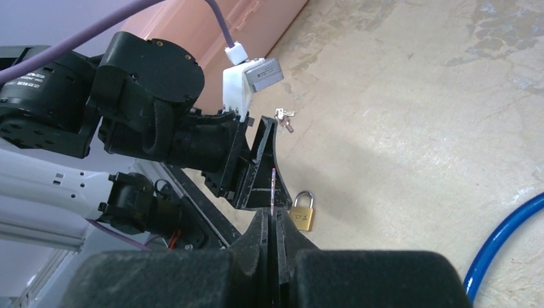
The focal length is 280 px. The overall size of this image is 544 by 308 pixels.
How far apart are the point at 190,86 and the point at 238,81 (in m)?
0.079

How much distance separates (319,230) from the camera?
37.5cm

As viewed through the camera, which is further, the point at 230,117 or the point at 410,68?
the point at 410,68

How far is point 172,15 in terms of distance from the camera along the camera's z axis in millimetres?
468

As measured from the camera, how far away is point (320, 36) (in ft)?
1.790

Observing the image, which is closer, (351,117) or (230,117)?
(230,117)

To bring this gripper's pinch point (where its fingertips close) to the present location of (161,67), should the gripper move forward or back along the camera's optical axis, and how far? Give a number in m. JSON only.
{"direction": "forward", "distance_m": 0.051}

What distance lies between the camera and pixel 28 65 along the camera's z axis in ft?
0.623

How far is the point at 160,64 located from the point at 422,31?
0.396 m

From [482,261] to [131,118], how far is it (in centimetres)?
33.2

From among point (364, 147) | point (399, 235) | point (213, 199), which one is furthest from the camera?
point (213, 199)

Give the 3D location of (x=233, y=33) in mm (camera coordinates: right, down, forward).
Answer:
(-82, -235, 523)

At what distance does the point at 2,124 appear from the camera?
0.202m

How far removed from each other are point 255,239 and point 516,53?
1.340 feet

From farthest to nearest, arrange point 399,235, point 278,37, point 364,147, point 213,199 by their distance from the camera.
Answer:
1. point 278,37
2. point 213,199
3. point 364,147
4. point 399,235

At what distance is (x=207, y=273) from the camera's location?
32 millimetres

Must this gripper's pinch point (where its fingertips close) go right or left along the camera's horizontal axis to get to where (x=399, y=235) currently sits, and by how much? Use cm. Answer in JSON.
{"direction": "right", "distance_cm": 14.2}

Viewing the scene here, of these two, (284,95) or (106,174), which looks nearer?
(106,174)

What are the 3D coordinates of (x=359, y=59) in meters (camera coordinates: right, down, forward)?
(0.138, -0.165, 0.465)

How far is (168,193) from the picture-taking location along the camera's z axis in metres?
0.582

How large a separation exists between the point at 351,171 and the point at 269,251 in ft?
1.049

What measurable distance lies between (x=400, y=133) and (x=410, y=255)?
369 millimetres

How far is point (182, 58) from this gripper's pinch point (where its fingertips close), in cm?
13.8

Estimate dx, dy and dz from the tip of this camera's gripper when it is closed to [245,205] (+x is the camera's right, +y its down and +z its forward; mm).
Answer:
(-32, 24, 146)

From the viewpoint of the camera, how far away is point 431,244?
0.973 feet

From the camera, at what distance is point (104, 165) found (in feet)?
2.296

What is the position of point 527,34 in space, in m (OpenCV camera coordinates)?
(0.303, -0.149, 0.333)
